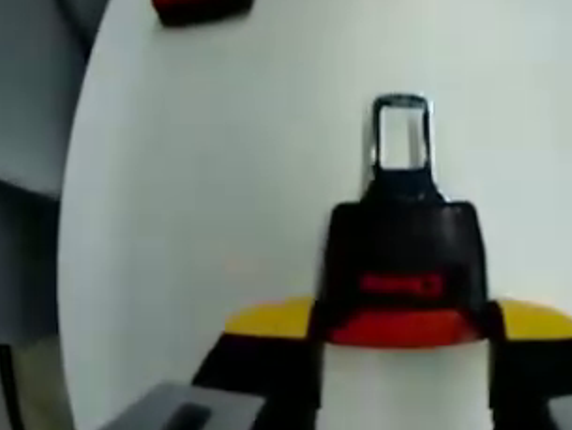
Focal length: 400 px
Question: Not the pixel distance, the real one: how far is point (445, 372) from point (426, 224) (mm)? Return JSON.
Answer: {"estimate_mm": 57}

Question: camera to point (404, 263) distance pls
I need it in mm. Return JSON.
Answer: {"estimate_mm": 117}

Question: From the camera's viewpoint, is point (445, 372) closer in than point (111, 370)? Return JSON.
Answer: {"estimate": true}

